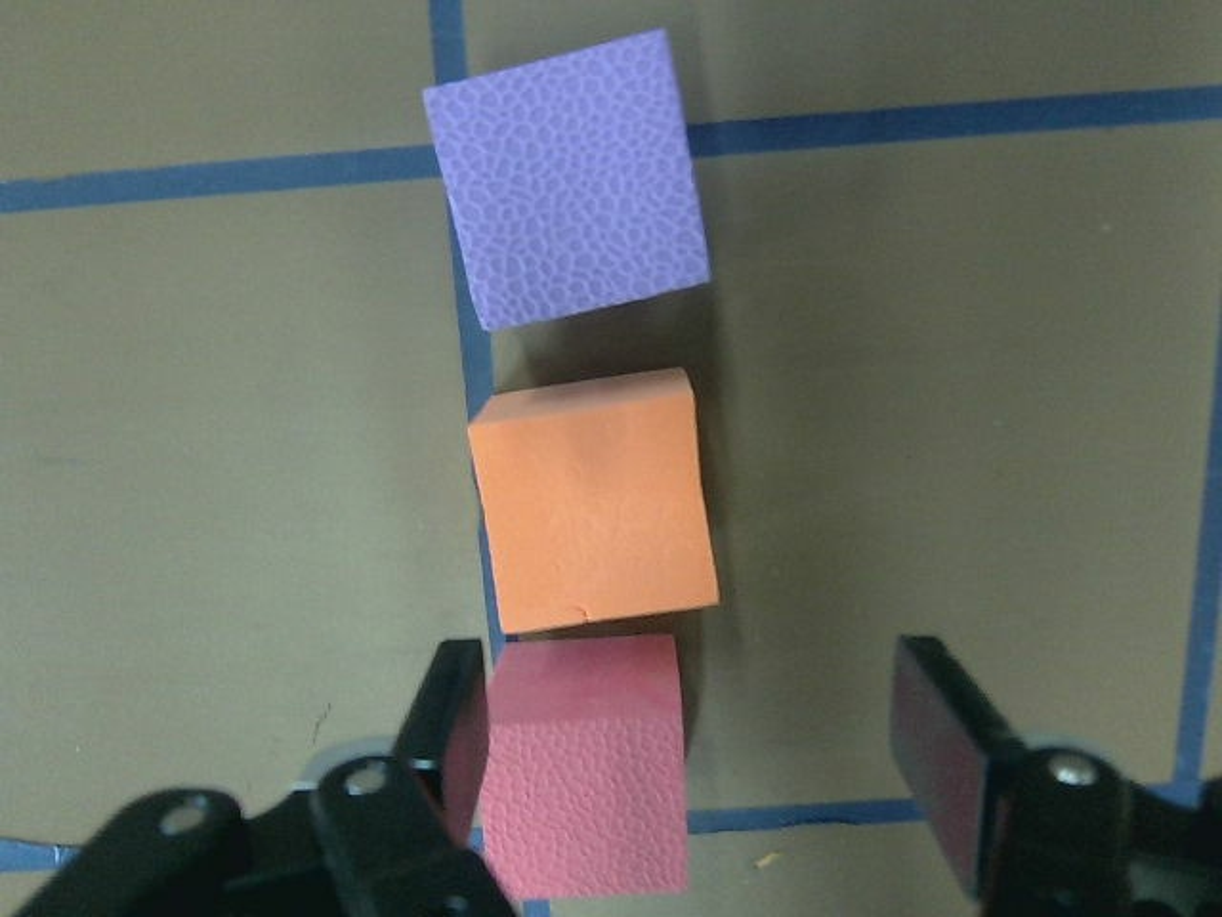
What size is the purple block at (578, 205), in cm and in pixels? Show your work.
Actual size: about 5.8 cm
Opposite edges: (543, 62), (603, 307)
Size in the image = sqrt((603 - 543)^2 + (307 - 62)^2) = 252 px
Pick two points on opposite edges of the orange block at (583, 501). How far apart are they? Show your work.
Actual size: about 5.8 cm
Opposite edges: (486, 516), (700, 485)
Size in the image = sqrt((700 - 486)^2 + (516 - 485)^2) = 216 px
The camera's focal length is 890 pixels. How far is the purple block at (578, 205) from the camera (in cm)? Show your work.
Depth = focal length * actual size / size in the image = 890 * 5.8 / 252 = 20.5 cm
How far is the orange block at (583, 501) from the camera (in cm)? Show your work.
Depth = focal length * actual size / size in the image = 890 * 5.8 / 216 = 23.9 cm
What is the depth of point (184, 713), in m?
0.321
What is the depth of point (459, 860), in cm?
8.3
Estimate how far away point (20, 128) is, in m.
0.274
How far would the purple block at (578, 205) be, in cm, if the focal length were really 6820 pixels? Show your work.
Depth = focal length * actual size / size in the image = 6820 * 5.8 / 252 = 157.0 cm
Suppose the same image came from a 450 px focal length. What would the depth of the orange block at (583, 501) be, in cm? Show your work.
Depth = focal length * actual size / size in the image = 450 * 5.8 / 216 = 12.1 cm
